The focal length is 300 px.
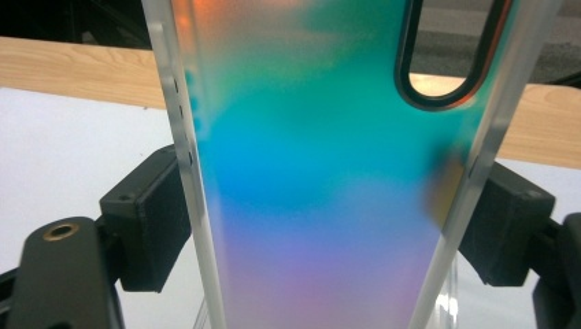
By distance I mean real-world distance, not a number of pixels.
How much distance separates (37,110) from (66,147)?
3.03 inches

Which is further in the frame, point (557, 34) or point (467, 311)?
point (557, 34)

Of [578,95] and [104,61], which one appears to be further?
[104,61]

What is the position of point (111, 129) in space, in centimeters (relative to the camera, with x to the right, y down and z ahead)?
(-17.2, -3.3, 28.6)

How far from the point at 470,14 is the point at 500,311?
59.64 inches

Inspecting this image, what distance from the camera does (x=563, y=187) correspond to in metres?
0.209

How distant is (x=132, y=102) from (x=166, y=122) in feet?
0.288

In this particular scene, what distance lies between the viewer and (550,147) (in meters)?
0.250

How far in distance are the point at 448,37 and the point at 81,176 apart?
1.424 m

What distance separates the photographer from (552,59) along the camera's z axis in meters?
1.200

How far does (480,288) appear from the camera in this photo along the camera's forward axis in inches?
7.14

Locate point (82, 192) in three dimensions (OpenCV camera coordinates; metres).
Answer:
(-0.177, 0.024, 0.252)

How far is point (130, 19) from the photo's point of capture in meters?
1.283

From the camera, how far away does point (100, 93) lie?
1.140 ft

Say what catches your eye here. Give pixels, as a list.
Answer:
- iridescent case (322, 206)

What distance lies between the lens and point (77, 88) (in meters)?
0.358

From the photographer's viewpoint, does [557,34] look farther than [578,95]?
Yes

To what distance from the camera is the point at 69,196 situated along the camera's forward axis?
25.2 cm
